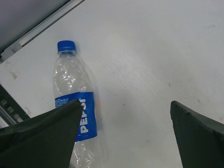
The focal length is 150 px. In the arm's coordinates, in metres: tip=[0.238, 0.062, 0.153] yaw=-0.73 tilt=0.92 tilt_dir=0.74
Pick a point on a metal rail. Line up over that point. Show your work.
Metal rail: at (42, 26)
Spot straight below the gripper: (118, 96)
Offset right in the image ≈ -0.146 m
Offset up in the image ≈ 0.132 m
Image right, in the arm's axes = (cos(yaw), sin(yaw)) = (cos(-0.73), sin(-0.73)) = (0.745, -0.667)
Image up, in the arm's axes = (-sin(yaw), cos(yaw)) = (0.667, 0.745)
Move = offset right × image right + offset up × image up = -0.146 × (0.745, -0.667) + 0.132 × (0.667, 0.745) = (-0.021, 0.196) m
New position = tip + move = (0.238, 0.062) + (-0.021, 0.196) = (0.217, 0.258) m
Length of the move = √((-0.021)² + 0.196²) = 0.197 m
Lined up to begin with (within 0.02 m)? 0.197 ≥ 0.02, so no
